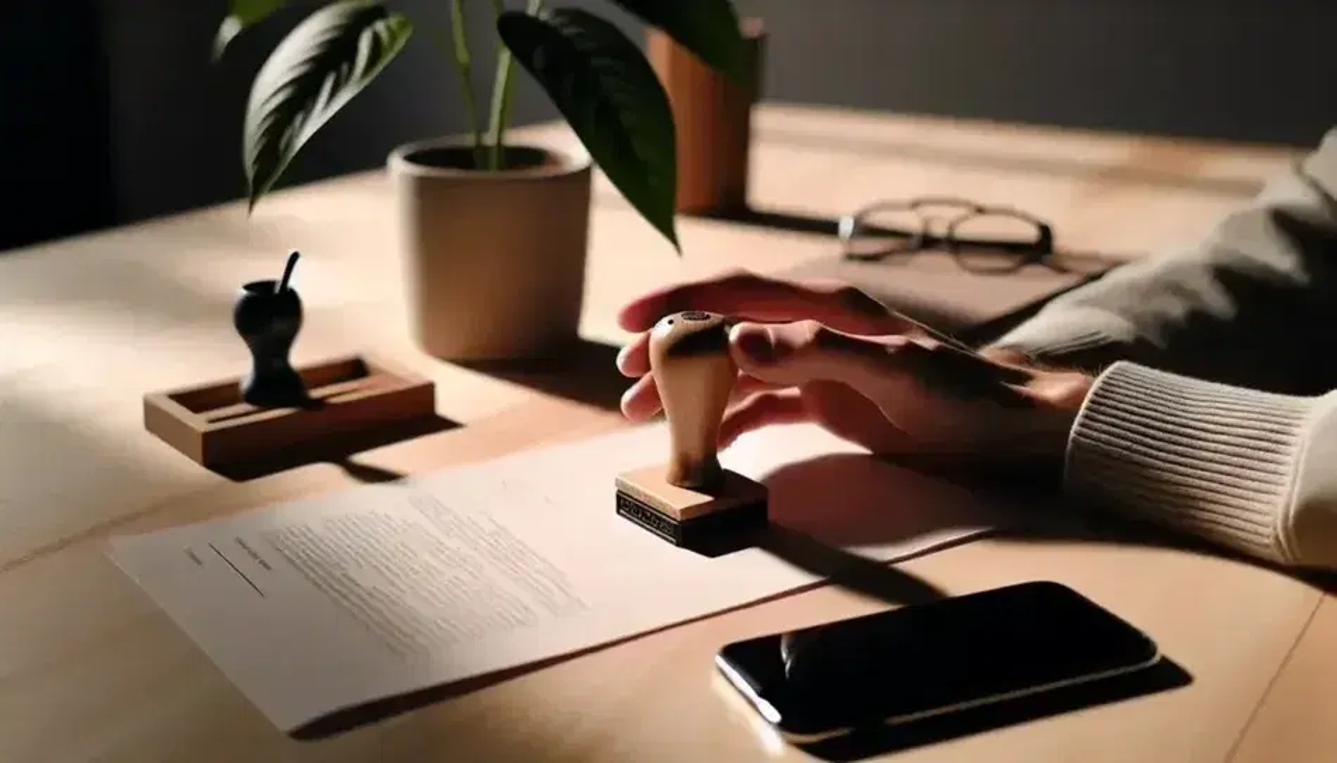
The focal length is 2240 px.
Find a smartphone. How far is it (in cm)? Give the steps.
Pixel: (930, 658)
Endpoints: (732, 687), (1142, 632)
Size in pixels = sqrt((1142 - 732)^2 + (687 - 632)^2) = 414 px
Actual size ≈ 13.1 cm
Distance = focal length * actual size / size in pixels = 2240 * 13.1 / 414 = 70.9 cm
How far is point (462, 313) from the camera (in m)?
0.997
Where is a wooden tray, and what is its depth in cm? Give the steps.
Pixel: (287, 428)
Endpoints: (149, 431), (434, 392)
Size in pixels = sqrt((434 - 149)^2 + (431 - 392)^2) = 288 px
Actual size ≈ 11.6 cm
Distance = focal length * actual size / size in pixels = 2240 * 11.6 / 288 = 90.2 cm
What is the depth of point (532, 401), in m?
0.958
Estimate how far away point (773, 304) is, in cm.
92.2
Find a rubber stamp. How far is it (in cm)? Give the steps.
Pixel: (693, 444)
Endpoints: (690, 311), (695, 545)
Size in pixels = sqrt((695 - 690)^2 + (545 - 311)^2) = 234 px
Actual size ≈ 8.5 cm
Distance = focal length * actual size / size in pixels = 2240 * 8.5 / 234 = 81.4 cm
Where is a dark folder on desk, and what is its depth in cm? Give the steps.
Pixel: (947, 289)
Endpoints: (778, 272), (1088, 280)
Size in pixels = sqrt((1088 - 778)^2 + (280 - 272)^2) = 310 px
Actual size ≈ 15.8 cm
Distance = focal length * actual size / size in pixels = 2240 * 15.8 / 310 = 114.2 cm
